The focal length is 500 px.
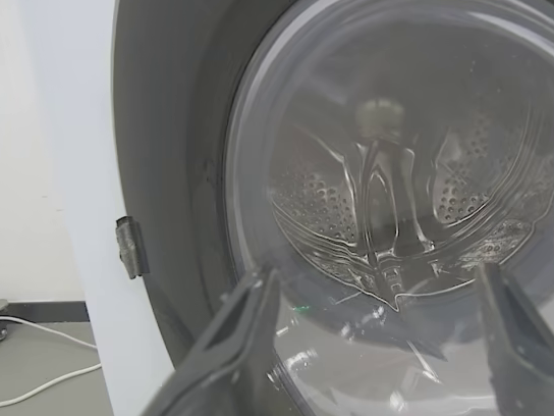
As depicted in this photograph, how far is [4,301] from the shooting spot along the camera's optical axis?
117.8 centimetres

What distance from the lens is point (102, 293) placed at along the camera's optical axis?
18.38 inches

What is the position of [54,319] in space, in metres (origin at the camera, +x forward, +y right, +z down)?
(1.193, -0.475, 0.245)

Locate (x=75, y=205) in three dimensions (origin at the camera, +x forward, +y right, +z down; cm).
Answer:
(44.1, -15.6, -0.1)

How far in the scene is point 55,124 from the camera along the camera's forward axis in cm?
42.2

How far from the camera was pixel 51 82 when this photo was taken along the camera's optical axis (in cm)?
41.1

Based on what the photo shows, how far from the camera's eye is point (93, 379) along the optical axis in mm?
990

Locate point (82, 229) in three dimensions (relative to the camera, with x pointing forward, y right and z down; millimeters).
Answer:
(448, -154, 19)

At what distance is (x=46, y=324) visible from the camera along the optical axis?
1188 mm

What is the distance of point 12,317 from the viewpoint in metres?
1.177

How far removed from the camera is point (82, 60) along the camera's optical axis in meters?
0.401

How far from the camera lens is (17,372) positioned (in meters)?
1.042
